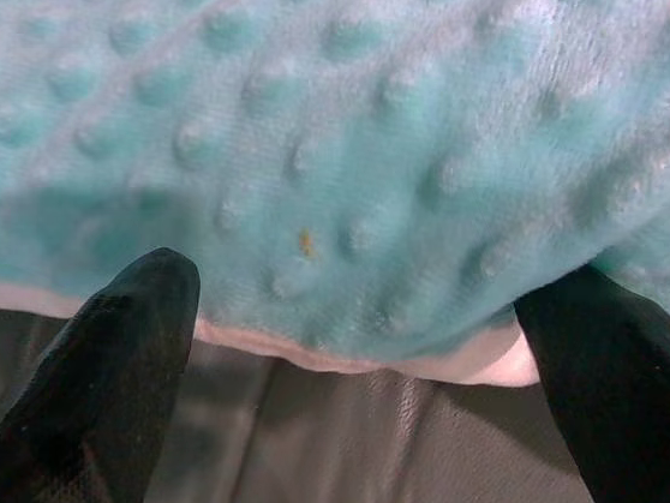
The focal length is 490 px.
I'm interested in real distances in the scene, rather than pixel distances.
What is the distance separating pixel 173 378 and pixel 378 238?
45 mm

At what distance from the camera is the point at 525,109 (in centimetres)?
7.8

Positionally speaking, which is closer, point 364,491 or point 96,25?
point 96,25

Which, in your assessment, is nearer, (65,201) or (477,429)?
(65,201)

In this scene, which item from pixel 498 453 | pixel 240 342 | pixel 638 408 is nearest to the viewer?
pixel 638 408

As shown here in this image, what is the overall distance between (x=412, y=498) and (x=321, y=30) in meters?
0.155

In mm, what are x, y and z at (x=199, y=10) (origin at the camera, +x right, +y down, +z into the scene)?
(-31, -55, 108)

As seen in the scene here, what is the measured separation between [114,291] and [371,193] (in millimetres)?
47

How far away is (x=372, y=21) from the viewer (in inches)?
3.62

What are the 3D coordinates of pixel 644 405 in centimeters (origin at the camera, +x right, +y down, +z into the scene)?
(4.1, 2.0, 6.6)

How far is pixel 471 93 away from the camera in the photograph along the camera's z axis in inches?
3.22

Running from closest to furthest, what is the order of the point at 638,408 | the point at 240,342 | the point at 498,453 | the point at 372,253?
the point at 638,408 < the point at 372,253 < the point at 240,342 < the point at 498,453

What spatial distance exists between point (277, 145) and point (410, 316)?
0.138 ft

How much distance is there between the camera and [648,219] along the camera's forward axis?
0.248ft

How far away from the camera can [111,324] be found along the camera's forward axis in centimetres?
6.9

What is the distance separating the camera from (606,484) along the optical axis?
75mm

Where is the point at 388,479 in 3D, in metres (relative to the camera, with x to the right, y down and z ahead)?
(0.019, 0.081, 0.176)

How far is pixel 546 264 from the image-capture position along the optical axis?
0.080 meters

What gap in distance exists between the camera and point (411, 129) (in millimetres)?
85

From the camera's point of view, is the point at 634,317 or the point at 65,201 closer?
the point at 634,317

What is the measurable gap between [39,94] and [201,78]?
1.87 inches

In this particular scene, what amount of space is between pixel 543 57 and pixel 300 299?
0.205 ft

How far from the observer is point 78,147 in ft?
0.367
